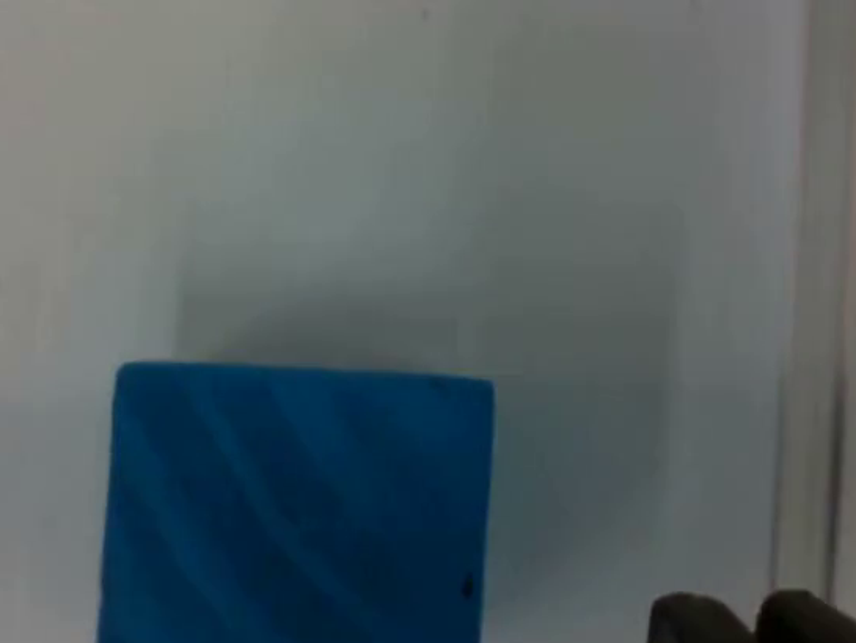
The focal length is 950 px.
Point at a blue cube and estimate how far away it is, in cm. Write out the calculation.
Location: (296, 551)
Endpoints: (103, 550), (484, 568)
Apparent size = √((484 - 103)² + (568 - 550)²) = 381 px
Actual size ≈ 4.8 cm
Depth = focal length · actual size / apparent size = 950 · 4.8 / 381 = 12.0 cm
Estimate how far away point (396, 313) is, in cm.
17.5
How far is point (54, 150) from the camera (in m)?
0.18
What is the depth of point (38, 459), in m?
0.17
